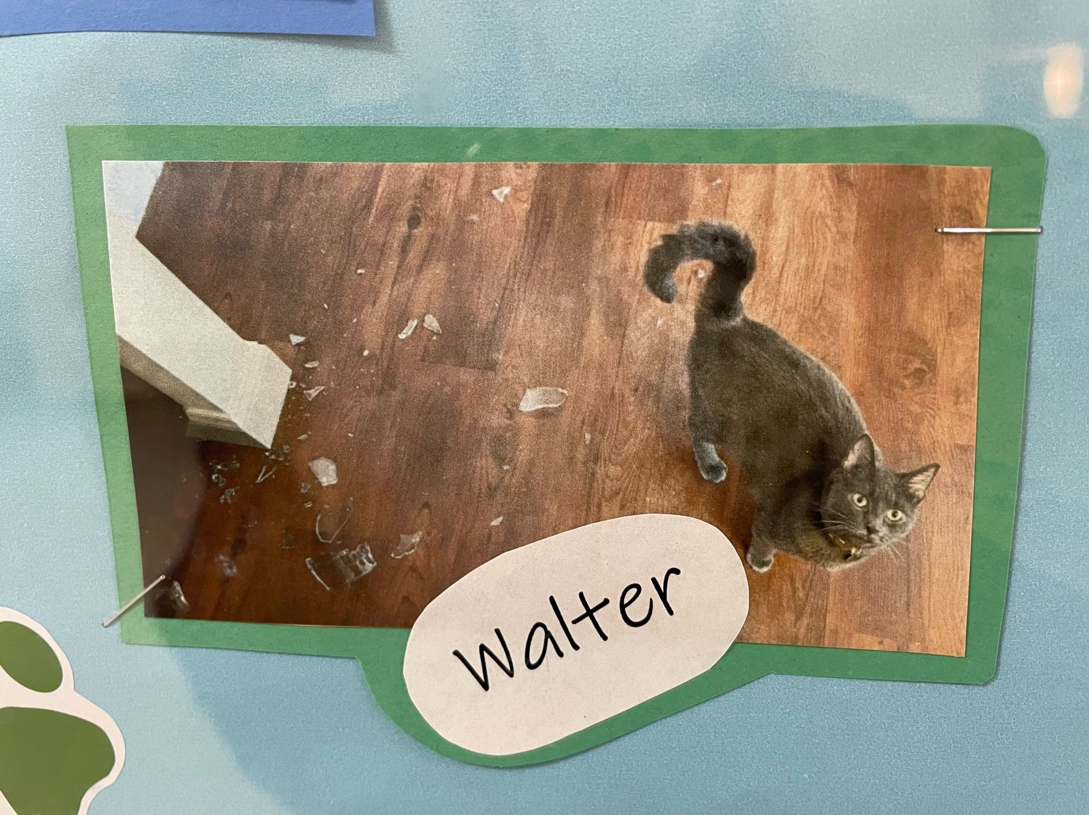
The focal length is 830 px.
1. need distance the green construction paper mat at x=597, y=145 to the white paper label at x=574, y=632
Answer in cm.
~6.0 cm.
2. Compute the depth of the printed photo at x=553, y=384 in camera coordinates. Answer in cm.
~10.3 cm.
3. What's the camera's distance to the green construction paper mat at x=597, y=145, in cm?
~10.0 cm.
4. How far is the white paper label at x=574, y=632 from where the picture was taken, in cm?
~10.6 cm.
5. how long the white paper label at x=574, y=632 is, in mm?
~45 mm.
